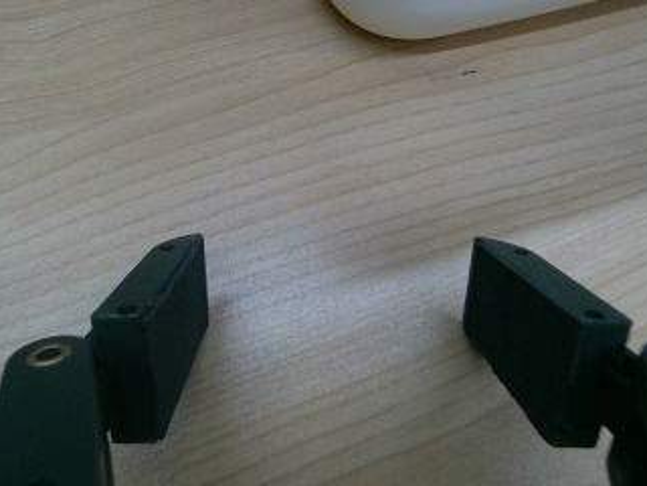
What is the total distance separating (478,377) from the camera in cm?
10.3

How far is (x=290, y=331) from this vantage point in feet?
0.346

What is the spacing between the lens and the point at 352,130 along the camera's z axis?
13.9 cm

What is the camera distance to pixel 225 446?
9.2 centimetres

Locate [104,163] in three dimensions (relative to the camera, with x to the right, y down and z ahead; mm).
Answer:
(-65, -24, 127)

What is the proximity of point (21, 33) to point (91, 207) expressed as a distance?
89mm

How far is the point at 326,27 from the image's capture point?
16.4 cm

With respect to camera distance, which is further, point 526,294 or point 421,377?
point 421,377

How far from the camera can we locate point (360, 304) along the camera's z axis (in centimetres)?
11.0

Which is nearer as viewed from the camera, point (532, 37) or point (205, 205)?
point (205, 205)

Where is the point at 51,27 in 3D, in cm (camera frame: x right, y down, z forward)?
(-10.1, -8.0, 15.6)

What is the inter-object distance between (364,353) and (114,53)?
0.134m

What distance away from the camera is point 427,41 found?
162mm

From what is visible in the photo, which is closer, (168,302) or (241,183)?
(168,302)

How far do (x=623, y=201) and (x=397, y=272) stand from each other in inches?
2.83

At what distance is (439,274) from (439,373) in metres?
0.026

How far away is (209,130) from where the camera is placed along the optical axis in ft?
0.444

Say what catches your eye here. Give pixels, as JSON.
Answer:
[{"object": "bin", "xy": [441, 17]}]
